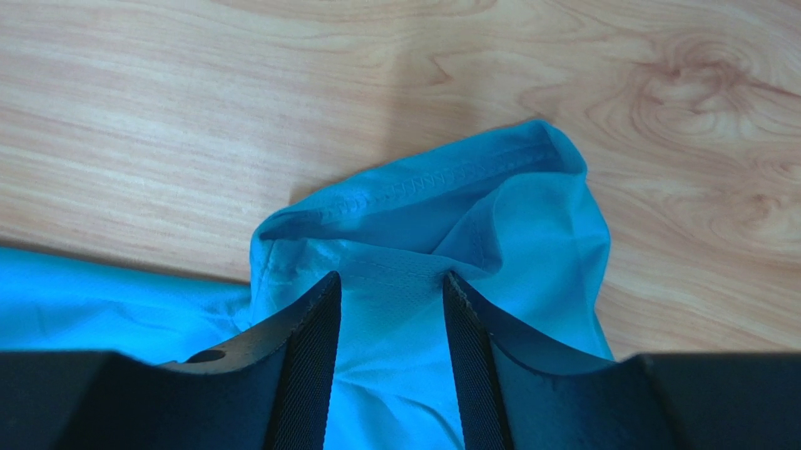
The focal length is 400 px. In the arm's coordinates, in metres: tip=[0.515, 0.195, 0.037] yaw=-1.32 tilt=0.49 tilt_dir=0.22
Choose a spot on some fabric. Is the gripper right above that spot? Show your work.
Fabric: at (477, 208)
Spot straight below the gripper: (393, 263)
Gap right in the image ≈ 0.031 m
Gap up in the image ≈ 0.022 m
Image right, in the arm's axes = (cos(yaw), sin(yaw)) = (cos(-1.32), sin(-1.32)) = (0.248, -0.969)
Image up, in the arm's axes = (-sin(yaw), cos(yaw)) = (0.969, 0.248)
Move = gap right · image right + gap up · image up = 0.031 · (0.248, -0.969) + 0.022 · (0.969, 0.248) = (0.029, -0.025) m
Goal = tip + move = (0.515, 0.195) + (0.029, -0.025) = (0.544, 0.170) m
Length of the move = √(0.029² + (-0.025)²) = 0.038 m
Lined up (within 0.02 m)? 0.038 ≥ 0.02, so no
